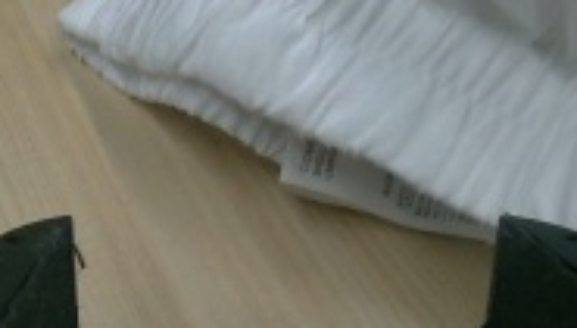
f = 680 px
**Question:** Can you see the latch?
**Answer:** nope

